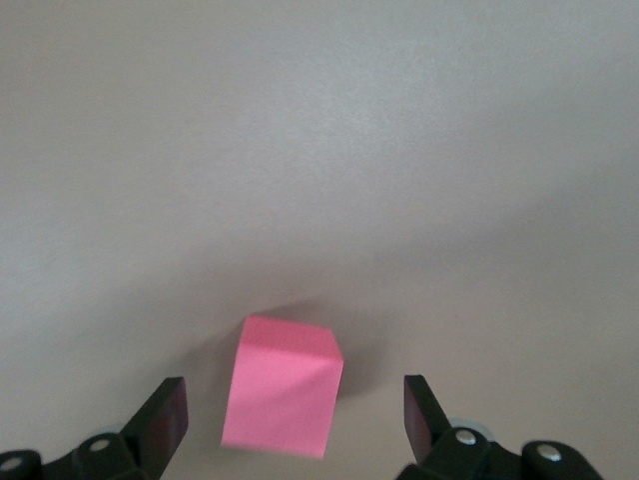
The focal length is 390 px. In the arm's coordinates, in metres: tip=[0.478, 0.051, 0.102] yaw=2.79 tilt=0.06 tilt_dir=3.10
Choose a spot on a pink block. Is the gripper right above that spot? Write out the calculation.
Pink block: pixel (290, 362)
Where the gripper would land: (296, 311)
Gap right in the picture ≈ -0.004 m
Gap up in the picture ≈ -0.012 m
Picture right, in the arm's axes = (cos(yaw), sin(yaw)) = (cos(2.79), sin(2.79)) = (-0.939, 0.344)
Picture up, in the arm's axes = (-sin(yaw), cos(yaw)) = (-0.344, -0.939)
Move = gap right * picture right + gap up * picture up = -0.004 * (-0.939, 0.344) + (-0.012) * (-0.344, -0.939) = (0.008, 0.010) m
New position = tip + move = (0.478, 0.051) + (0.008, 0.010) = (0.486, 0.061) m
Length of the move = sqrt(0.008^2 + 0.010^2) = 0.013 m
Lined up (within 0.02 m)? 0.013 < 0.02, so yes
